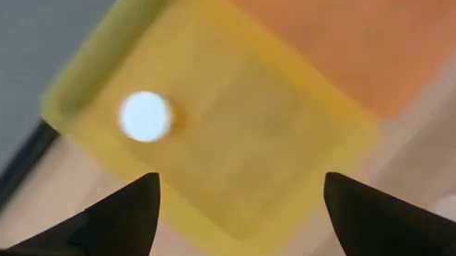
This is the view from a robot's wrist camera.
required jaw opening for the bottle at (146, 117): 47 millimetres.
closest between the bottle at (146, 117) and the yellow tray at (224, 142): The bottle.
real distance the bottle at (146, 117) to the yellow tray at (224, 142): 96 millimetres.
